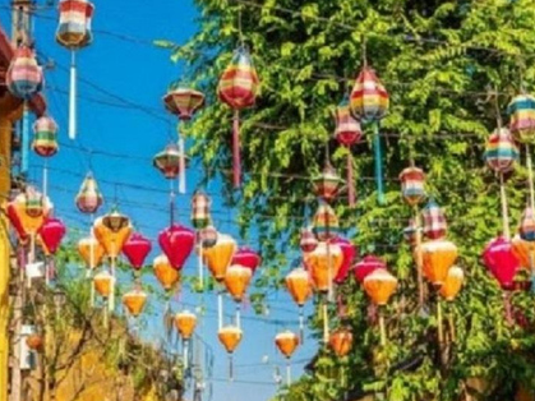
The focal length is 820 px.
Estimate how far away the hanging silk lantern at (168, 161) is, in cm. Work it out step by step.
Edge pixels: (170, 143), (170, 179)
Real span ≈ 37.1 cm
Span in pixels = 179 - 143 = 36 px
Depth = focal length · real span / span in pixels = 820 · 37.1 / 36 = 845.1 cm
